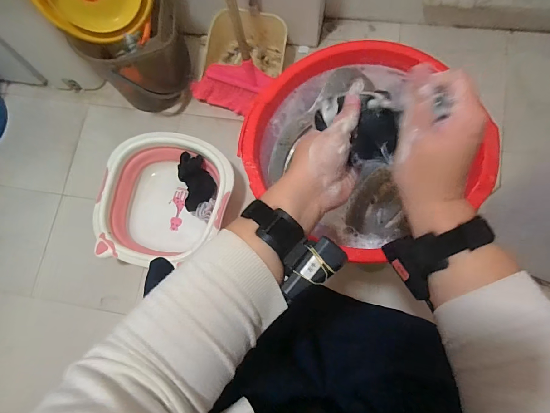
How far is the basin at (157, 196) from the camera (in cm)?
80.3
